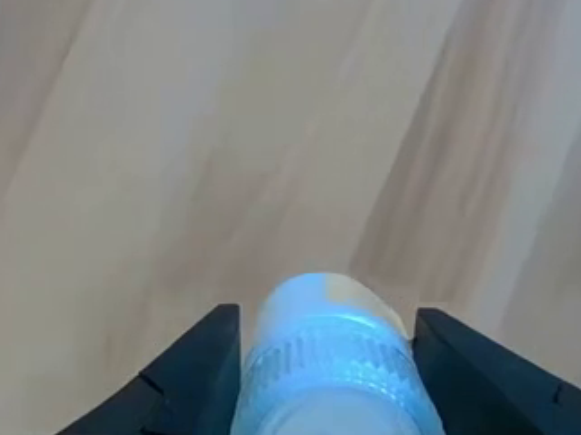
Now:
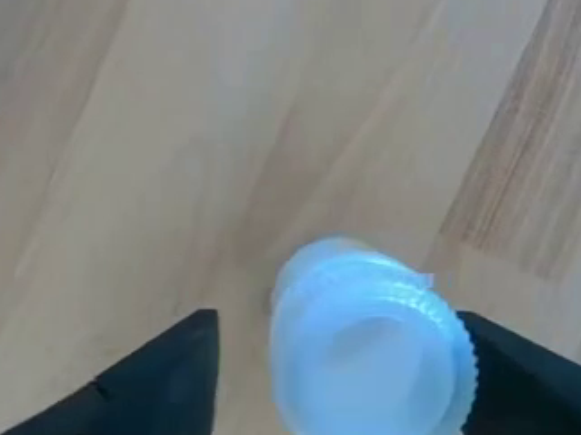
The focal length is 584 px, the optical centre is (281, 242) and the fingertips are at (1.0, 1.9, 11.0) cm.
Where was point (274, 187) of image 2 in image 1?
[202, 222]
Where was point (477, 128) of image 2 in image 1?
[381, 171]
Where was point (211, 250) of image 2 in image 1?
[146, 279]
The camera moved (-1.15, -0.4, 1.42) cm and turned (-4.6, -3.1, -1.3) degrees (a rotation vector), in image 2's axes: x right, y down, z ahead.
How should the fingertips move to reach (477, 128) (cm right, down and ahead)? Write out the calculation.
Same point in image 1: (381, 171)
Lens distortion: small
With the camera's turn undone = (381, 171) rotated by (4.6, 3.1, 1.3) degrees = (418, 125)
Parallax in x = 418 - 477 = -59 px
Pixels from centre = 418 - 281 = 137 px
Depth = (focal length * move right - pixels from centre * move ahead) / parallax = (584 * (-1.15) - 137 * 1.42) / (-59) = (-671.6 - 194.54) / (-59) = -866.14 / (-59) = 14.7 cm
Right of the camera = (x - centre x) * depth / focal length = (477 - 281) * 14.7 / 584 = 4.9 cm
Down from the camera = (y - centre y) * depth / focal length = (128 - 242) * 14.7 / 584 = -2.9 cm
From the fingertips = (right, down, depth) - fingertips = (4.9, -2.9, 14.7) - (1.0, 1.9, 11.0) = (3.9, -4.8, 3.7) cm
Would the fingertips close on that exact spot? no
